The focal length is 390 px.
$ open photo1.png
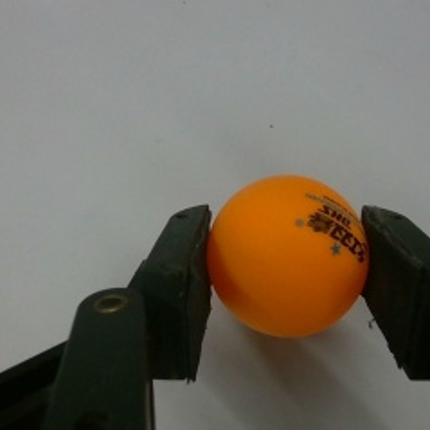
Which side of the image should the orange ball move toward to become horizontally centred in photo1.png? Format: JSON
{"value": "left"}
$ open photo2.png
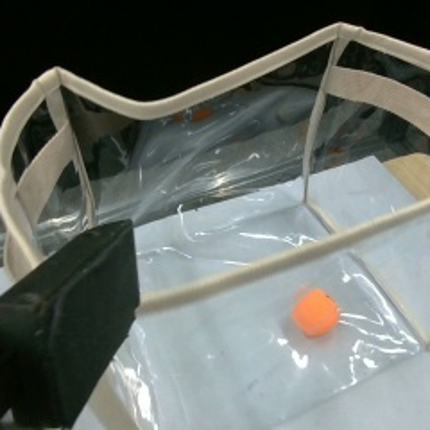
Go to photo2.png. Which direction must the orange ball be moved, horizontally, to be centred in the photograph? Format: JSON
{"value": "left"}
